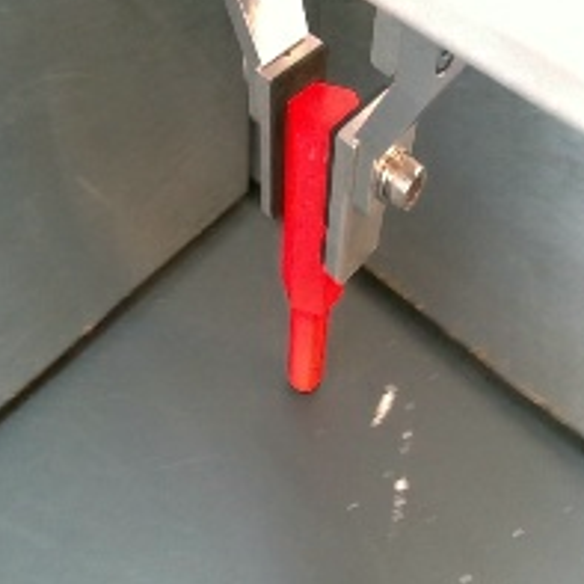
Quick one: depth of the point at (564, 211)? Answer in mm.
Approx. 190 millimeters

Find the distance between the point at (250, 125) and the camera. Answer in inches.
Approx. 10.6 inches

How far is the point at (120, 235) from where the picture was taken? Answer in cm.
Approx. 22.2 centimeters

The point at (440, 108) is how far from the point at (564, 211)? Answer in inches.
Approx. 2.5 inches

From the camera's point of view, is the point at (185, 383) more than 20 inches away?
No

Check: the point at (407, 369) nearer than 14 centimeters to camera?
No

